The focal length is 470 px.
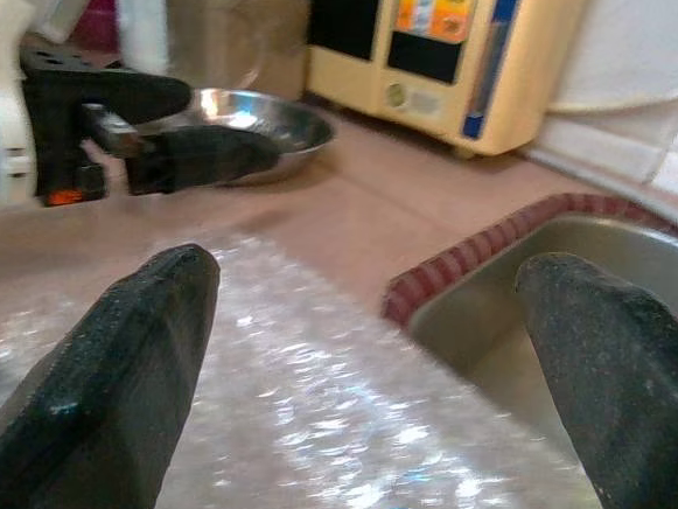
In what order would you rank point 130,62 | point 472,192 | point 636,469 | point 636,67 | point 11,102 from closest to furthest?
point 636,469 → point 11,102 → point 472,192 → point 636,67 → point 130,62

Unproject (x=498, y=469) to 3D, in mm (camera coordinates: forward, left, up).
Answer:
(119, -41, -55)

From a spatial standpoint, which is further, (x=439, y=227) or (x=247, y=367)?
(x=439, y=227)

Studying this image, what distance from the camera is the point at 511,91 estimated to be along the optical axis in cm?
36.0

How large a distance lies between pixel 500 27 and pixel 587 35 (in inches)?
6.52

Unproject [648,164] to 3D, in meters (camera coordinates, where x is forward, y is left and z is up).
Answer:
(0.440, -0.298, 0.087)

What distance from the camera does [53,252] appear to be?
0.766 feet

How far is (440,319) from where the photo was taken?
0.270 metres

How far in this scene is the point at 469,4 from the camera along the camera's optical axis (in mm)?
348

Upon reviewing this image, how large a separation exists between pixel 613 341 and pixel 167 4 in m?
0.492

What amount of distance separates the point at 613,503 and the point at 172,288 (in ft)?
0.256

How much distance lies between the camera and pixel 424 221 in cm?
31.7

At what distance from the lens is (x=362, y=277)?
250 millimetres

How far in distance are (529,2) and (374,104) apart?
0.503ft

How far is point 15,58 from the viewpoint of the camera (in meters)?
0.176

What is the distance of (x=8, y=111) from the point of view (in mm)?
172

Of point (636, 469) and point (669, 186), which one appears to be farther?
point (669, 186)

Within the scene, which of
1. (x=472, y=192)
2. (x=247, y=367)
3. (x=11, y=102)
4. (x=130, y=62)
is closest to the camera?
(x=247, y=367)

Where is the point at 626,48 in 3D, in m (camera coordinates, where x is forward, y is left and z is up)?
(0.426, -0.269, 0.193)

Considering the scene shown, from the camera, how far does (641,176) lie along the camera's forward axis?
17.58 inches

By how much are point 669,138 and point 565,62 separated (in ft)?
0.401

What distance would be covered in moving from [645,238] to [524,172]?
4.47 inches
